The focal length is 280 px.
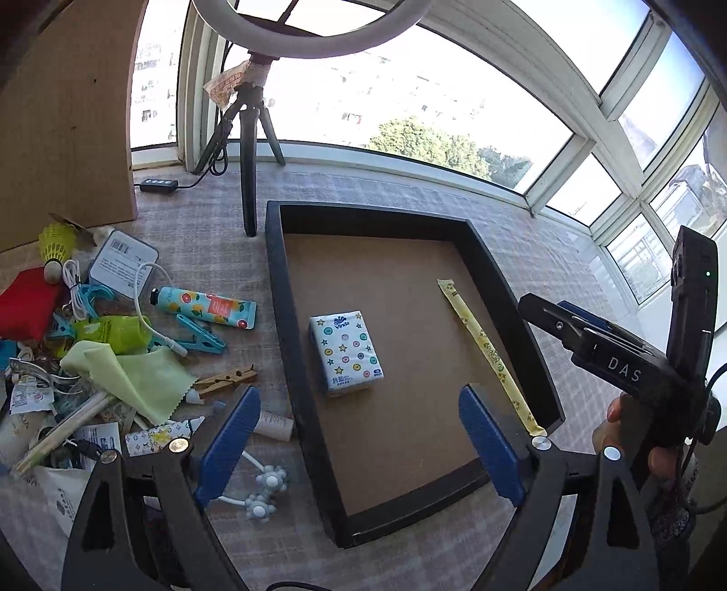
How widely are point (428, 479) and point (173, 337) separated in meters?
0.290

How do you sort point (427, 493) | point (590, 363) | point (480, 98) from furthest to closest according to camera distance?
point (480, 98) → point (427, 493) → point (590, 363)

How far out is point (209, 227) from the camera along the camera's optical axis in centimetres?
30.9

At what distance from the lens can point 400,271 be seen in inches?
14.64

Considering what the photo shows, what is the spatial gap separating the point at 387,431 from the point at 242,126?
1.212 feet

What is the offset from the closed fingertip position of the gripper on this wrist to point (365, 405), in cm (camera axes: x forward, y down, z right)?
(13.1, 6.1, 0.6)

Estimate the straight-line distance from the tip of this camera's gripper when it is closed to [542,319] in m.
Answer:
0.122

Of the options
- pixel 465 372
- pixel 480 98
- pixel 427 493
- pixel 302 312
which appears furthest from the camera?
pixel 480 98

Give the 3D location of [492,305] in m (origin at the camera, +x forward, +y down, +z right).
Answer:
(0.387, -0.004, 0.201)

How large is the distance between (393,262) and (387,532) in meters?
0.319

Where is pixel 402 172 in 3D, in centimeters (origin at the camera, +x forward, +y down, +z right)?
(51.9, -27.6, 8.9)

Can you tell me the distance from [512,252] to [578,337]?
489mm

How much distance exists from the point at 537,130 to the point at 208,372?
83.0cm

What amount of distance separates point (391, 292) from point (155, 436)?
0.988ft

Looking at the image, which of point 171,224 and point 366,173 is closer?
point 171,224

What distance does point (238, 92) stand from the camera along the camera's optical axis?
0.224 meters

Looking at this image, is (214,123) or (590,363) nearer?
(590,363)

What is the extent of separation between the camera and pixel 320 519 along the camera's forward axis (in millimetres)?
192

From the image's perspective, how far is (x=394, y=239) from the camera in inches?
15.86

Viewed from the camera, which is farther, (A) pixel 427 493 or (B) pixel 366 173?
(B) pixel 366 173

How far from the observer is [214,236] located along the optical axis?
0.306m

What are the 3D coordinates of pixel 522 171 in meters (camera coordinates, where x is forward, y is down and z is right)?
(0.626, -0.389, 0.466)

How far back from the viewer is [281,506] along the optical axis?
0.188 meters

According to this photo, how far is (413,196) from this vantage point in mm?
497

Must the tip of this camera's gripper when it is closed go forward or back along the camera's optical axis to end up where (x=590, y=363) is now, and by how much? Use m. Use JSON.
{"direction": "back", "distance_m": 0.029}

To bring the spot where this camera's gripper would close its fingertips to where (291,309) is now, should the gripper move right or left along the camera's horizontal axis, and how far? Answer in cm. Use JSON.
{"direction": "left", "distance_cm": 5.9}

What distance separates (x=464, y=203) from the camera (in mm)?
561
